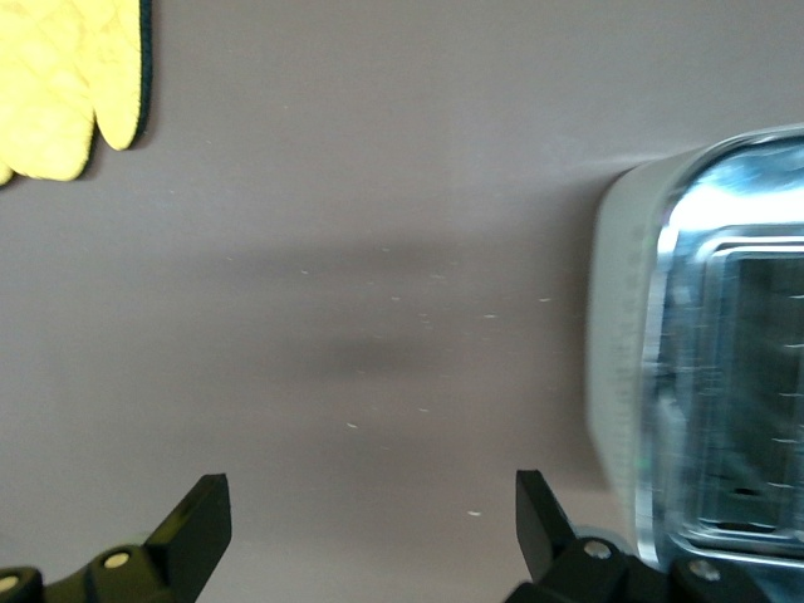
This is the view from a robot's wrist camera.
Relative to the gripper's current aim, how far over and up or down is the toaster located at (716, 377)? Answer in inches. A rough figure will do. Just the number. Positive means right and down.
(6, -1)
Measured only along the gripper's pointing direction, how far away from the fingertips is the toaster located at (716, 377)? Answer in inches. A rough figure will do. Just the number.
3
